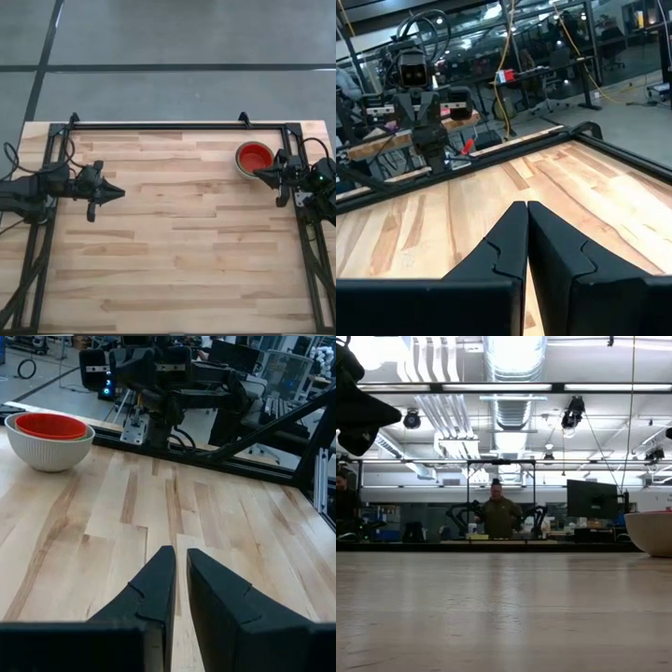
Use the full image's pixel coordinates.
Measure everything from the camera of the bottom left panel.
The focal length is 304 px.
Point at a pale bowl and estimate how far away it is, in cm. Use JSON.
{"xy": [51, 454], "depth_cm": 48.4}
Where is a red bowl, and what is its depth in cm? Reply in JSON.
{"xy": [51, 427], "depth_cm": 56.8}
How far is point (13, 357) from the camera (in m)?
4.92
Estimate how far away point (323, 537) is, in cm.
55.2
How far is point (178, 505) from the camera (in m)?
0.53
